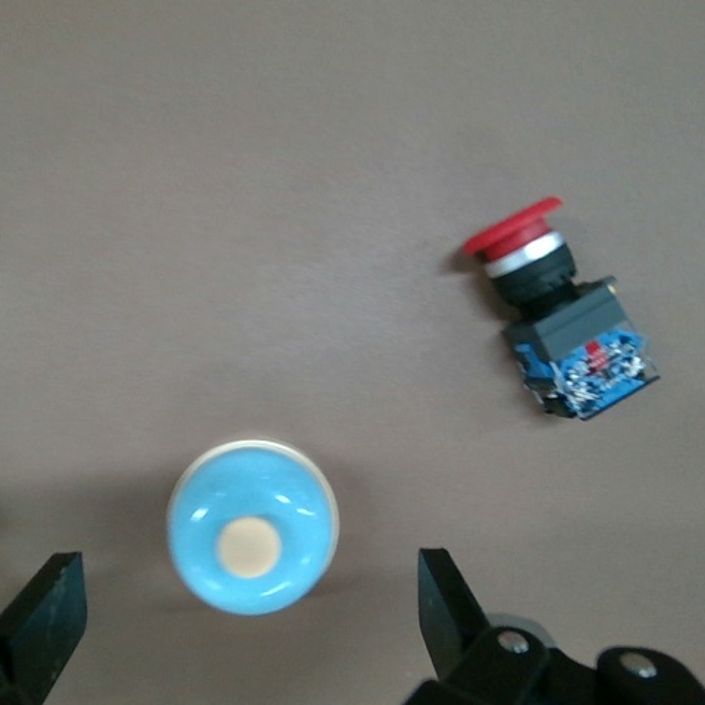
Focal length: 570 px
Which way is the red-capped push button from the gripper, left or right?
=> Right
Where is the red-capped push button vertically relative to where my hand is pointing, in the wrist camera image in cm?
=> Up 10.0 cm
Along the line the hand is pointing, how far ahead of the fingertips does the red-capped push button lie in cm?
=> About 4.7 cm
